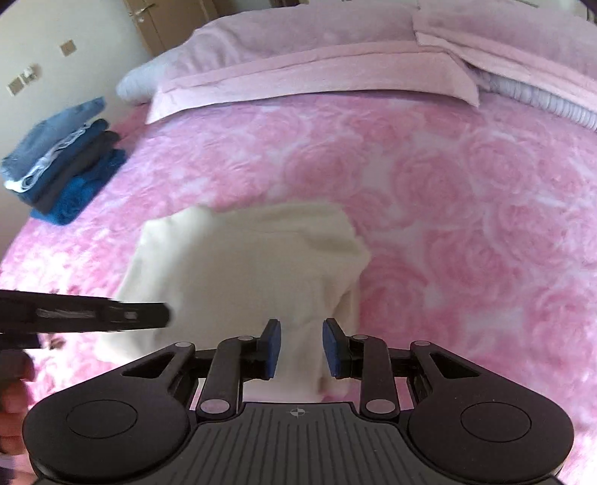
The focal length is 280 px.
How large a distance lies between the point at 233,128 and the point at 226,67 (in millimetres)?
170

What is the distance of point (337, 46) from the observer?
43.1 centimetres

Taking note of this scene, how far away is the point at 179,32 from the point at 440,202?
181.1 centimetres

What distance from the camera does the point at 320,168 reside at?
14.80 inches

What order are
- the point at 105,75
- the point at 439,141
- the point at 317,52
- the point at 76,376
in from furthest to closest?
1. the point at 105,75
2. the point at 317,52
3. the point at 439,141
4. the point at 76,376

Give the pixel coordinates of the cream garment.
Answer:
(242, 283)

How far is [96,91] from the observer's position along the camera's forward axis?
4.105 ft

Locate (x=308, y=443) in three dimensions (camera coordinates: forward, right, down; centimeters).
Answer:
(4.5, 0.2, 3.9)

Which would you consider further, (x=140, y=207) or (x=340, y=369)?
(x=140, y=207)

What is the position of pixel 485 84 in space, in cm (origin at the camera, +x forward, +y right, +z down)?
(41.2, 38.2, -32.6)

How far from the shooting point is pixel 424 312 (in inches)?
8.84

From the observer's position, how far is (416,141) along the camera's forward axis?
37.4 cm

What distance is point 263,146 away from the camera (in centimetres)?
43.6

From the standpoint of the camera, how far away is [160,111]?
0.62 meters

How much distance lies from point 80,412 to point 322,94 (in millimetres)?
588

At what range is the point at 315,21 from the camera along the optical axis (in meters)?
0.45

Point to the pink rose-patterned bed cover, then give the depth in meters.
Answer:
(467, 208), 0.290 meters

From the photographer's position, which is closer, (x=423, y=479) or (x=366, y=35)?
(x=423, y=479)

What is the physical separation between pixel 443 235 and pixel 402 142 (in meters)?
0.17
